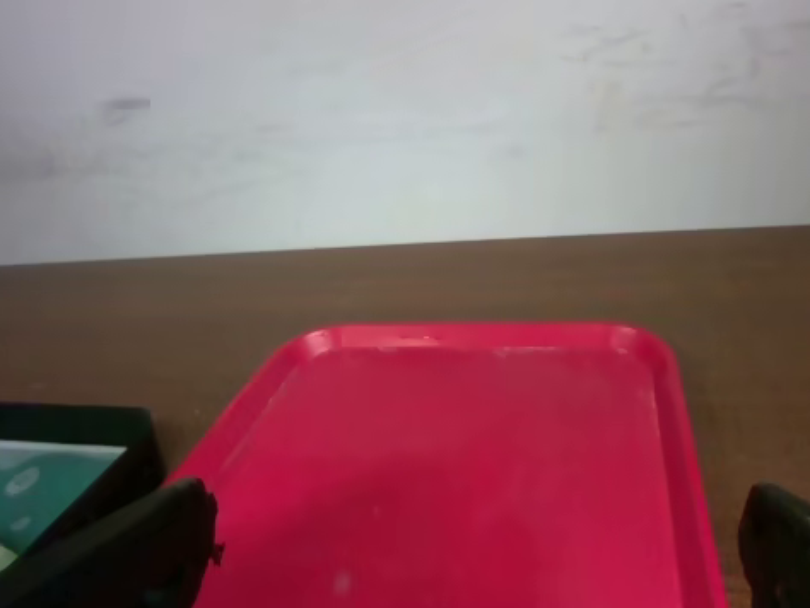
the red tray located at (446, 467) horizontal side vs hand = left
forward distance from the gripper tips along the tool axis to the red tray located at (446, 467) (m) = 0.191
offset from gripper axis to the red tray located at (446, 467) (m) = left by 0.017 / down by 0.156
